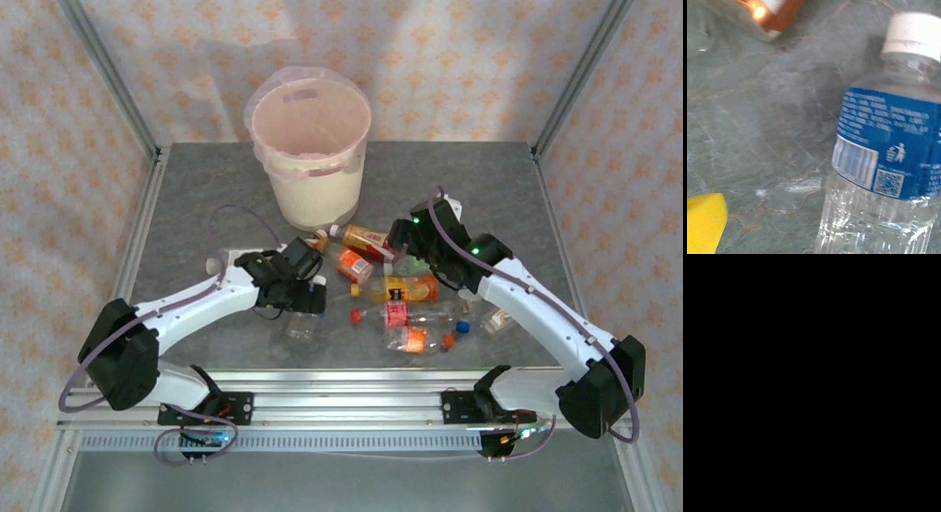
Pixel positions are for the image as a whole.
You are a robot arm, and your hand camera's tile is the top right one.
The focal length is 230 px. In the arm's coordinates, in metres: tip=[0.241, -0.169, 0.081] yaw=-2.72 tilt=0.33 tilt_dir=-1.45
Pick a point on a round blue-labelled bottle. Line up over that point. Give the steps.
Round blue-labelled bottle: at (893, 148)
Where the gripper would land: (834, 172)
Offset right in the image ~ 0.025 m
Offset up in the image ~ 0.016 m
Image right, in the arm's axes = (cos(yaw), sin(yaw)) = (cos(-2.72), sin(-2.72)) = (-0.912, -0.409)
Image up, in the arm's axes = (-sin(yaw), cos(yaw)) = (0.409, -0.912)
Move = offset right * image right + offset up * image up = 0.025 * (-0.912, -0.409) + 0.016 * (0.409, -0.912) = (-0.016, -0.025) m
Goal = tip + move = (0.241, -0.169) + (-0.016, -0.025) = (0.225, -0.194) m
Length of the move = sqrt((-0.016)**2 + (-0.025)**2) = 0.030 m
Lined up before moving (within 0.02 m)? 0.030 >= 0.02, so no
